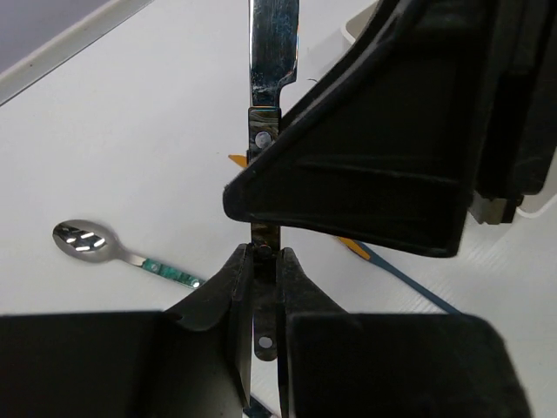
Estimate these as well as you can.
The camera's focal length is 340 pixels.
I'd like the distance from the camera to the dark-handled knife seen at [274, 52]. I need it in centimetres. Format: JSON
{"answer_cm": 11.2}
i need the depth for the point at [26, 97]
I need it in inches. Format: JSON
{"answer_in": 15.5}
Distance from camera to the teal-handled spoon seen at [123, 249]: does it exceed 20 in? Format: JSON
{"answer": false}
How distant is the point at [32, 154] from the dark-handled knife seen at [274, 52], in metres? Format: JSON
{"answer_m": 0.387}
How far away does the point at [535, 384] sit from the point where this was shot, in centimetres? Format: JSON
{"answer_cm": 32.9}
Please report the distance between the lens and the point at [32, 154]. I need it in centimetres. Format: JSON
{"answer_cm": 38.0}
